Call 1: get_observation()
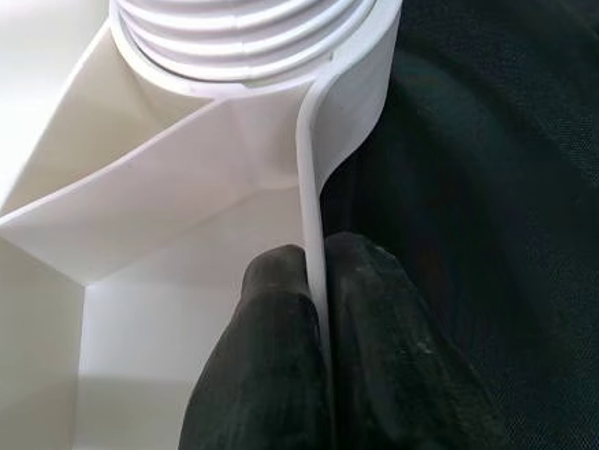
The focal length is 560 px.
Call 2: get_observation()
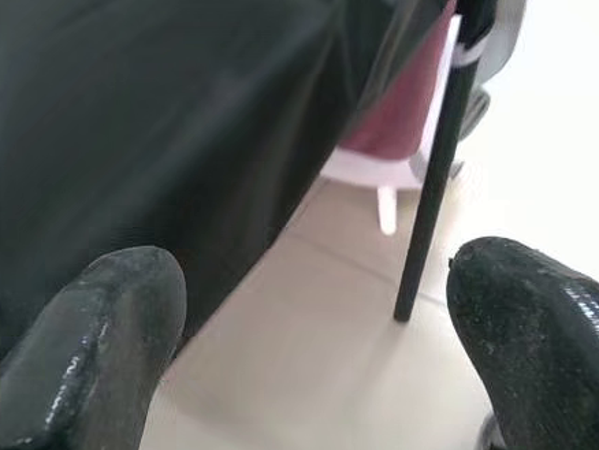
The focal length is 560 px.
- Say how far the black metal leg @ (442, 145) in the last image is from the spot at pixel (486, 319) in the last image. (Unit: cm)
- About 59.6cm.
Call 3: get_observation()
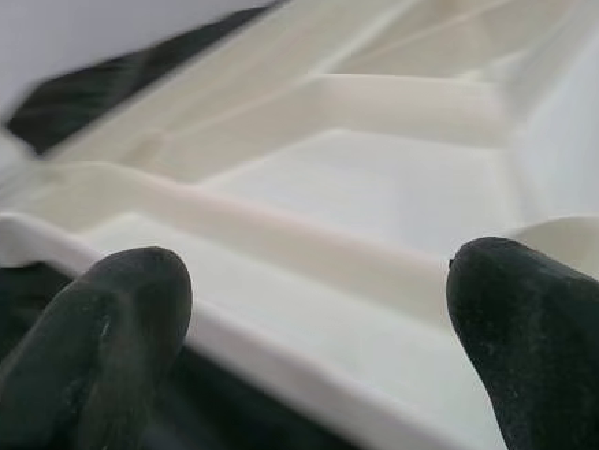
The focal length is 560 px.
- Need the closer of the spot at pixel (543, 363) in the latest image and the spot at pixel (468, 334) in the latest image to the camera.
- The spot at pixel (543, 363) in the latest image.
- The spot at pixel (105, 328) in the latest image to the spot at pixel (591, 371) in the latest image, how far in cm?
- About 5.6cm.
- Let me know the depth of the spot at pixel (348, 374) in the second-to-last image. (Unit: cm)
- About 87.7cm.
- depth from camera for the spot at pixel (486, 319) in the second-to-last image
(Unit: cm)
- About 9.1cm.
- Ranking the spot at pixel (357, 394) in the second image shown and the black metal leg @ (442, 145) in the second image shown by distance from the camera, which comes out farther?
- The spot at pixel (357, 394) in the second image shown.
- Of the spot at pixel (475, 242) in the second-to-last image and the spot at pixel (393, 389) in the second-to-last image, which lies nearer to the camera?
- The spot at pixel (475, 242) in the second-to-last image.
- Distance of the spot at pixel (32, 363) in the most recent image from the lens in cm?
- About 6.0cm.
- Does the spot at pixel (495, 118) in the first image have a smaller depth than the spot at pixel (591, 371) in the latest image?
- No.
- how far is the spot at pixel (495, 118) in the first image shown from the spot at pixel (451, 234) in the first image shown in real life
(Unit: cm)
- About 3.5cm.
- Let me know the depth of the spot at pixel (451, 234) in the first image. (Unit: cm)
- About 13.1cm.
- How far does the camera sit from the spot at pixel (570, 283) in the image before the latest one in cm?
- About 7.5cm.
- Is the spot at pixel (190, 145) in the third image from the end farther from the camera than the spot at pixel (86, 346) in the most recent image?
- Yes.
